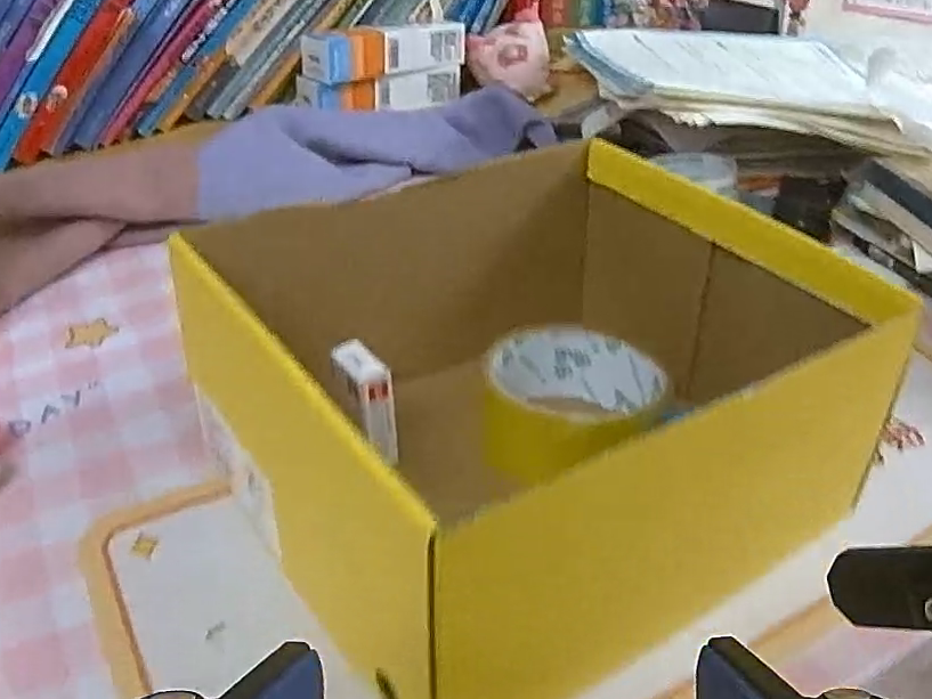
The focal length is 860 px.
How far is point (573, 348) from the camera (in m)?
0.432
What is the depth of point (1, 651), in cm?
29.8
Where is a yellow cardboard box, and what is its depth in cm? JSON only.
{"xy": [475, 592], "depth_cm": 22.5}
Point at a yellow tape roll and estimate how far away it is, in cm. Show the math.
Location: (532, 422)
Edge pixels: (485, 404), (666, 404)
Span in the image = 666 - 485 = 181 px
Real span ~ 8.2 cm
Distance from the camera = focal length * real span / span in the image = 860 * 8.2 / 181 = 39.0 cm
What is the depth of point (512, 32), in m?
0.743
